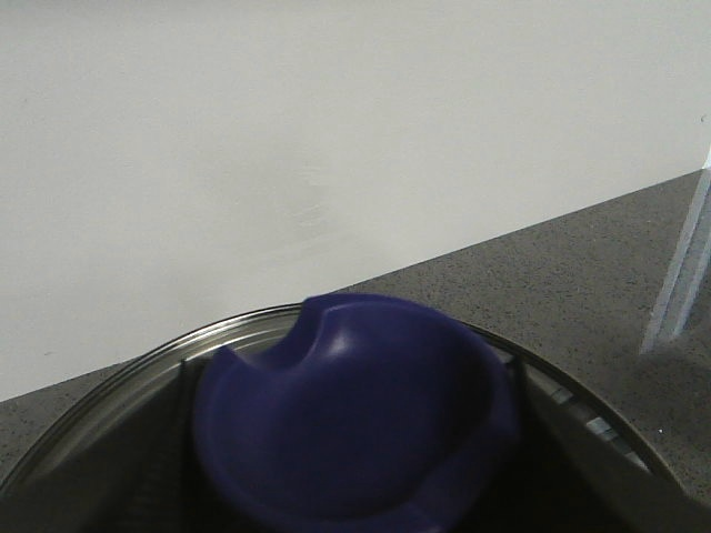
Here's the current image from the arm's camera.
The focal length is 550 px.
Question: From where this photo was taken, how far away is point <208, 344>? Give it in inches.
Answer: about 7.7 in

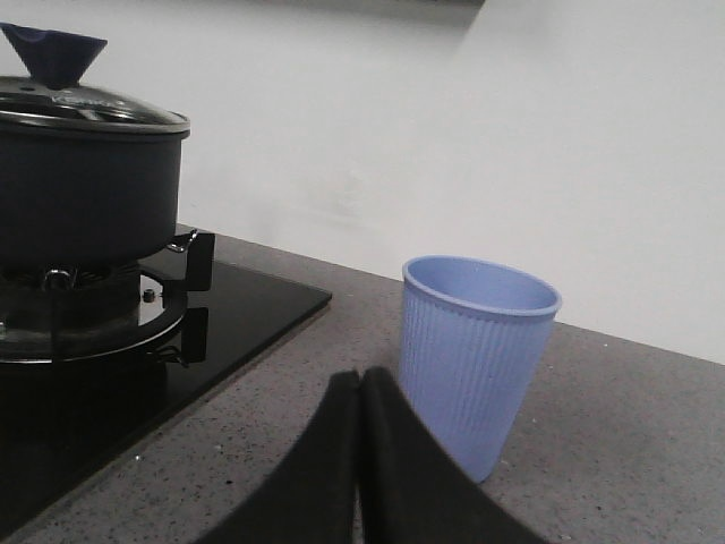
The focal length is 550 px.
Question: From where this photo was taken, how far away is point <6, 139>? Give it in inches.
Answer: about 11.8 in

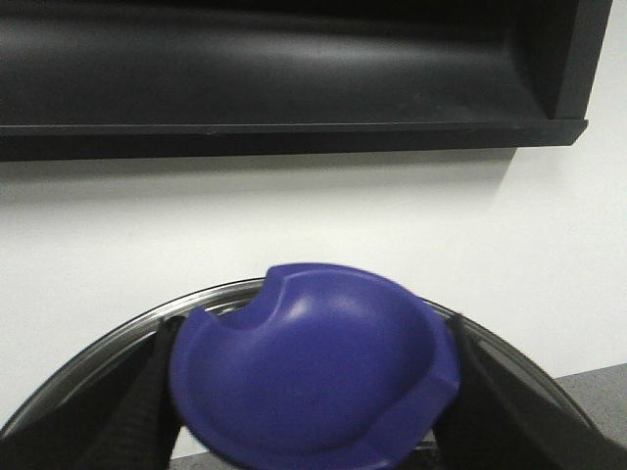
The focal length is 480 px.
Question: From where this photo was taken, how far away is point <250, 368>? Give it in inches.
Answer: about 4.0 in

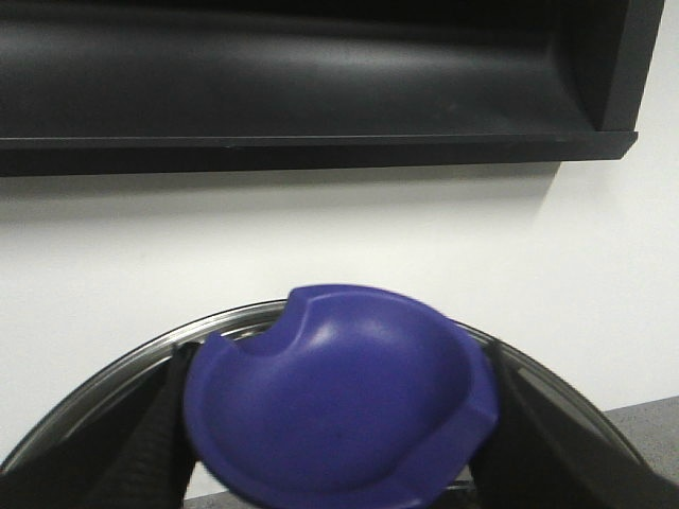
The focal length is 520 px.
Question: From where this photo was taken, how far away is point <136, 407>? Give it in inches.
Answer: about 3.2 in

